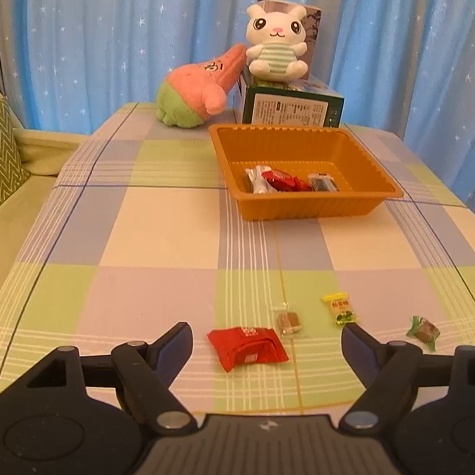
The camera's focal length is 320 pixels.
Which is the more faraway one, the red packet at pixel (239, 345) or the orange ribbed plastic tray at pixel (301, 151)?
orange ribbed plastic tray
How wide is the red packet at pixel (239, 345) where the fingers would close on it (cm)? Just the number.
3.5
